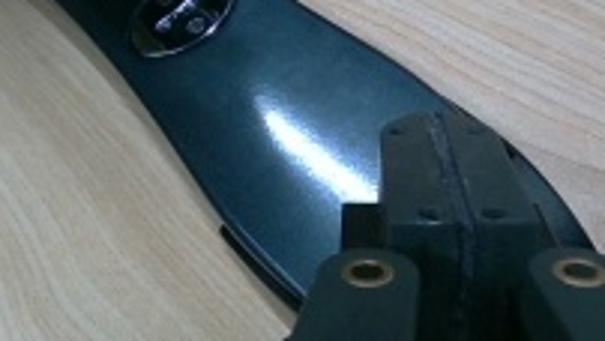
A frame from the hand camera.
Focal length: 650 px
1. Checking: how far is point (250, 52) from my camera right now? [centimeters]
Its depth is about 14.4 cm.
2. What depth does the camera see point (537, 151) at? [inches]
5.0 in from the camera.
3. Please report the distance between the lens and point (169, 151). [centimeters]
Somewhere near 15.6 cm.
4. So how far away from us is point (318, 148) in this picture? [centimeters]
Estimated at 12.7 cm.
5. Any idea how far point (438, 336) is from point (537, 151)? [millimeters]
~65 mm
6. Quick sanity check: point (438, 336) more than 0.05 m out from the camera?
yep
